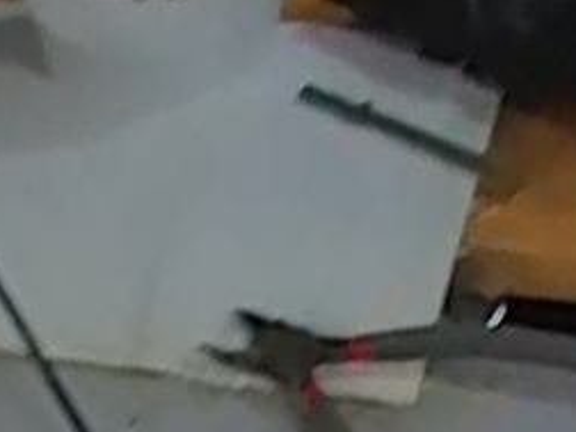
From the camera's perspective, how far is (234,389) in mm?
688

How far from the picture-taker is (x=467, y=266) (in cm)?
78.1

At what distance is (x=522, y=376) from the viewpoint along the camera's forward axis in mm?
691

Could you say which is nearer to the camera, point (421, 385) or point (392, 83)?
point (421, 385)

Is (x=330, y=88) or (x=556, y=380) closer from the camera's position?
(x=556, y=380)

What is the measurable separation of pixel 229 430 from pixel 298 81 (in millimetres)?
281

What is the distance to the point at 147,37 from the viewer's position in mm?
866

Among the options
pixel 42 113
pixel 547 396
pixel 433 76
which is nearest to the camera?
pixel 547 396

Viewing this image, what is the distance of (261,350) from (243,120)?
202mm

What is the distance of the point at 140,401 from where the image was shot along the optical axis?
0.688m

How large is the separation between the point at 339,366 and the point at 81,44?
27.4 cm

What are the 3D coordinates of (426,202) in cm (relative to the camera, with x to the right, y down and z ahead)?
(6.8, -0.7, 82.2)

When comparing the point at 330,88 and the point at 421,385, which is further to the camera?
the point at 330,88

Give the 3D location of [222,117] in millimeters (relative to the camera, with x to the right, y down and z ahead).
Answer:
(-35, -52, 872)

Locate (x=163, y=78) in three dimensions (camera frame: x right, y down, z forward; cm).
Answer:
(-6.6, -7.3, 87.1)

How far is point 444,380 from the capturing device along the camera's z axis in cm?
69.8

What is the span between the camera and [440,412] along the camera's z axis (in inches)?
26.65

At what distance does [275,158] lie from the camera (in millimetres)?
861

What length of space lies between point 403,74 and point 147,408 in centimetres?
32.8

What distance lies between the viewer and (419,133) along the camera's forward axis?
34.04 inches

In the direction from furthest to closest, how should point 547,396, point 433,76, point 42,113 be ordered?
1. point 433,76
2. point 42,113
3. point 547,396

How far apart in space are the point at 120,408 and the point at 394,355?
117 mm
